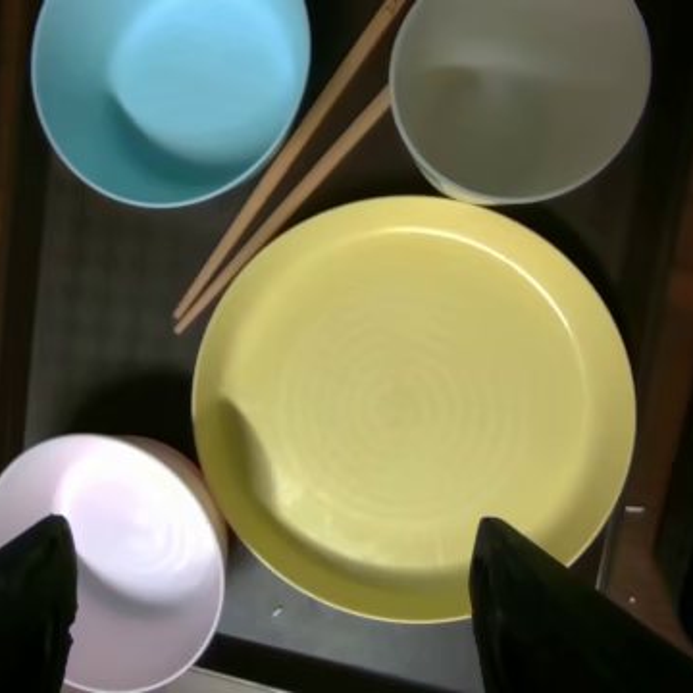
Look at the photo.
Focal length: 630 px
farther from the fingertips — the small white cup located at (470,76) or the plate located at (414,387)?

The small white cup

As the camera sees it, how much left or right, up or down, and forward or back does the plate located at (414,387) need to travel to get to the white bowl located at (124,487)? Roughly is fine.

Left by 140mm; down by 53mm; forward by 34mm

